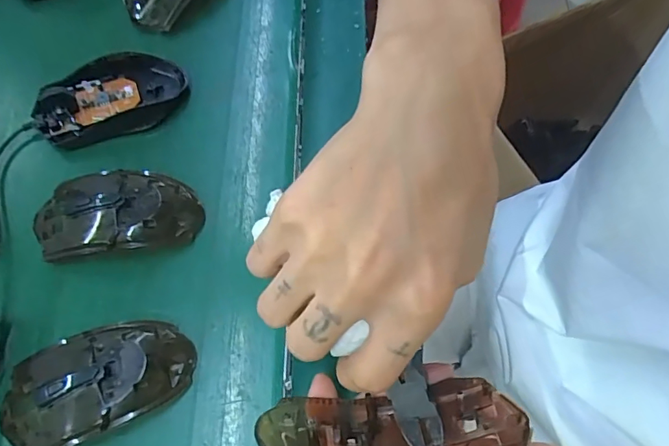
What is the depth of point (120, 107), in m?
0.35
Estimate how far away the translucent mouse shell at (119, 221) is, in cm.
31.8
